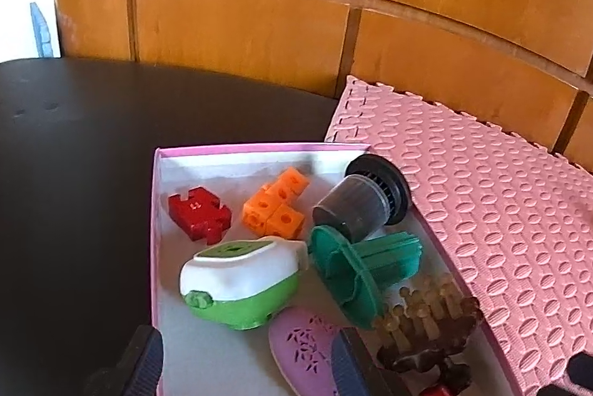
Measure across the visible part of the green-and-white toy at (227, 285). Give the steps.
Physical size ≈ 6.3 cm
Edge pixels: (180, 291), (298, 278)
Size in the image = sqrt((298 - 180)^2 + (291 - 278)^2) = 119 px
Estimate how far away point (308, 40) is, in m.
0.53
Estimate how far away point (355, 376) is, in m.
0.09
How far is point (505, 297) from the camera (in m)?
0.25
